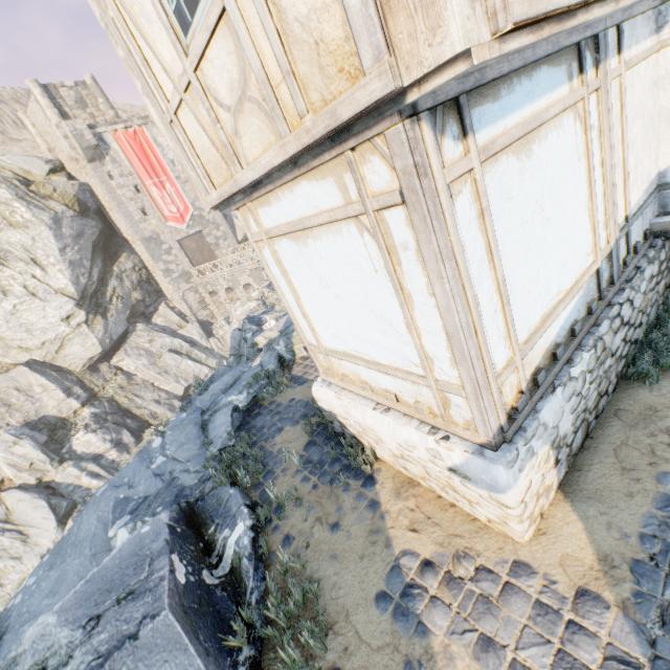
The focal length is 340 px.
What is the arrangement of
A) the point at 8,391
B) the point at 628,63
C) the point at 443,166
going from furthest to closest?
the point at 8,391
the point at 628,63
the point at 443,166

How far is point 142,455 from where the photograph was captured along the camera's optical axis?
24.3 feet

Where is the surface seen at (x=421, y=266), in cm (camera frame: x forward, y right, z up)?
(258, 66, 53)

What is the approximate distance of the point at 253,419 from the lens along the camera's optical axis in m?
7.31

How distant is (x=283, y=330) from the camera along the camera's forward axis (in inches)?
420

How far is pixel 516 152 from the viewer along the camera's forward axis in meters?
2.74

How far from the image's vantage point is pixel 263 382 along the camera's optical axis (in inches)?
322

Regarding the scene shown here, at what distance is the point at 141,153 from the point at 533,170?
35.6m

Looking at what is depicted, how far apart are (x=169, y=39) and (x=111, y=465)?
26.6 meters

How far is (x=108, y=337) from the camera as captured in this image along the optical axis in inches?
1053

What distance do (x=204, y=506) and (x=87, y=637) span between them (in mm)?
2484

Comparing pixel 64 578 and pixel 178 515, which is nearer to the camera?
pixel 178 515

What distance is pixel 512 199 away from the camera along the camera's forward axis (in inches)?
110

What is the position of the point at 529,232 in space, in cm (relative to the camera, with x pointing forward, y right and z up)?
(302, 175, 92)

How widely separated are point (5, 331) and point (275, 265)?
29.6m

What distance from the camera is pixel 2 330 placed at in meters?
23.6

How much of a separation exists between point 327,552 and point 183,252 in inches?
1314

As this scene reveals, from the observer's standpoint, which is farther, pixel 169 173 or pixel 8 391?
pixel 169 173

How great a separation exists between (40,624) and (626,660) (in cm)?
472

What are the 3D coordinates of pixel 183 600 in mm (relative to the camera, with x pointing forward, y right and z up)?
(3355, -1515, -2658)

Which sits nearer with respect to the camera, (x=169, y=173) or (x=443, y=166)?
(x=443, y=166)

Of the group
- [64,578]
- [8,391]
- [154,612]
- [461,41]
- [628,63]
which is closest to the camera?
[461,41]

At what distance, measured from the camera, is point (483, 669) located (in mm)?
2707
